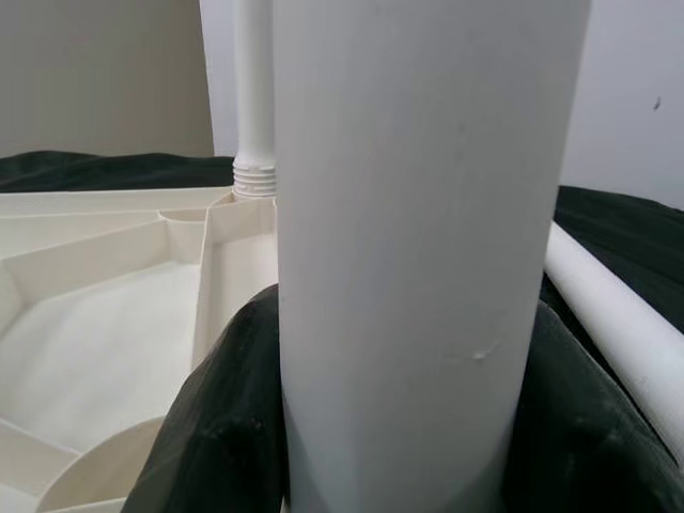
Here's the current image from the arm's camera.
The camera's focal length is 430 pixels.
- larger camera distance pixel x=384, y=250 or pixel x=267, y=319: Pixel x=267, y=319
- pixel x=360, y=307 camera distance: 5.4 centimetres
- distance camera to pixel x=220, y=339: 7.2 centimetres
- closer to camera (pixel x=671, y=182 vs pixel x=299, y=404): Pixel x=299, y=404
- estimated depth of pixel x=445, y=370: 5.5 centimetres
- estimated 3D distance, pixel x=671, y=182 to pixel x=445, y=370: 53.2 centimetres
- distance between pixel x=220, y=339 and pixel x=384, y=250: 3.5 centimetres
